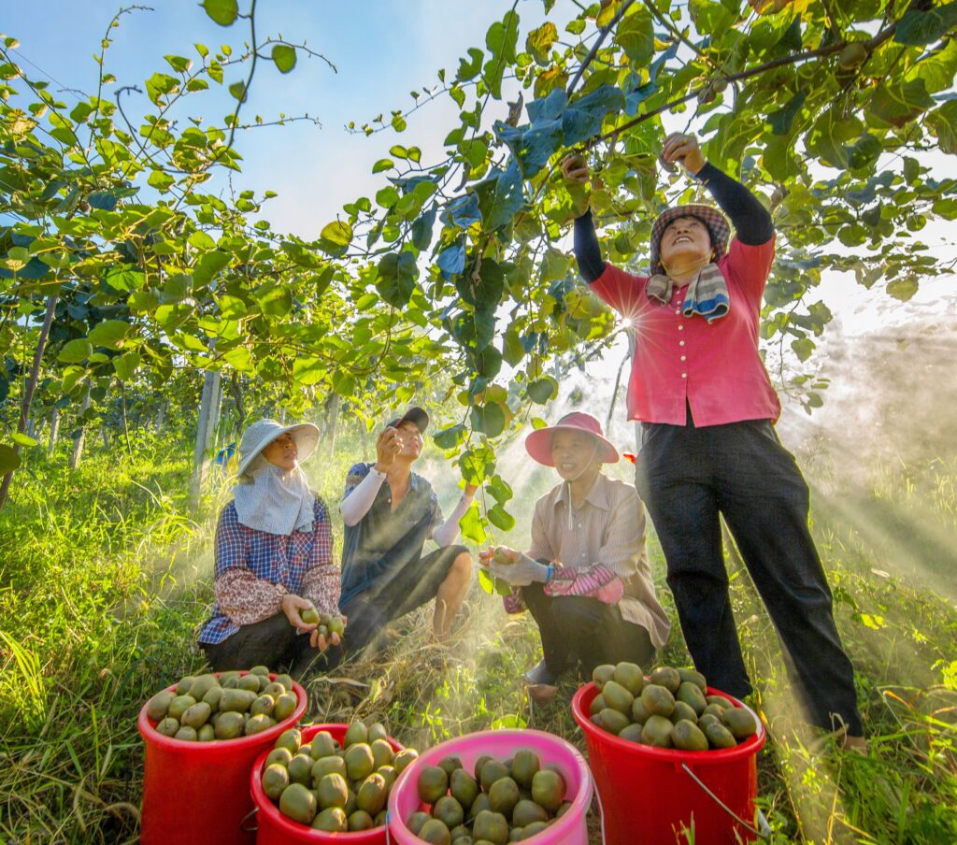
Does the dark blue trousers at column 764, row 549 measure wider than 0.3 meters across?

yes

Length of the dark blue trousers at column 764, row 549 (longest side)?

0.82 meters

